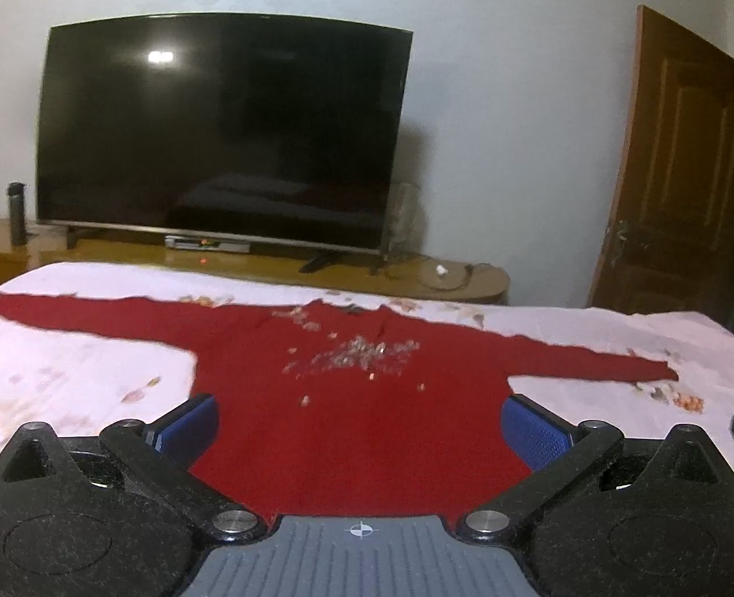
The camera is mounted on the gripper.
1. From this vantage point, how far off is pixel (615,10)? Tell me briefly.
About 126.1cm.
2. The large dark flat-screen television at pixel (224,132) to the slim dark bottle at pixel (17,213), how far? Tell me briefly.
About 76.1cm apart.
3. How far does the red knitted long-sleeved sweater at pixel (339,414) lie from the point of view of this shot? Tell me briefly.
It's about 50.1cm away.
